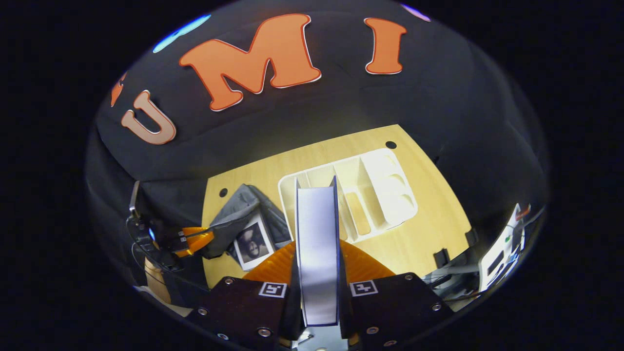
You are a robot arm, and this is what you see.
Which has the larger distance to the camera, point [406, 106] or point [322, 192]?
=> point [406, 106]
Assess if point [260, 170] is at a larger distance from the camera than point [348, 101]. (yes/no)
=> Yes.
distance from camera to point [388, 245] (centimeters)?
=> 40.8
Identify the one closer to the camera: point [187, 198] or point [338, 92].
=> point [338, 92]
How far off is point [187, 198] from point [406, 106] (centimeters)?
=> 131.5
